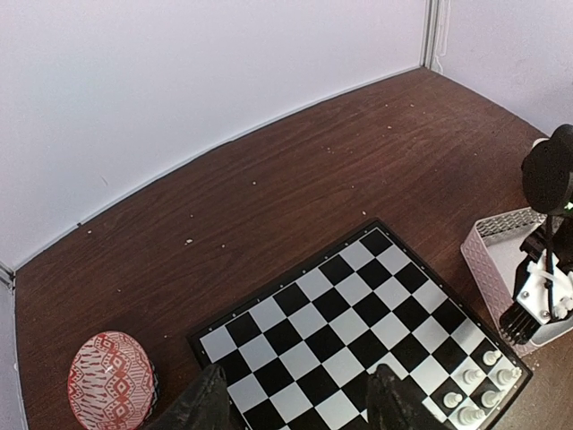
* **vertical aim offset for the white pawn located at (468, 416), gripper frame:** 178 mm down
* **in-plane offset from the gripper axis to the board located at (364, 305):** 74 mm right, 124 mm down
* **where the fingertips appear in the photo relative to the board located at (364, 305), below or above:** below
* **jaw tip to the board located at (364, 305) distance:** 237 mm
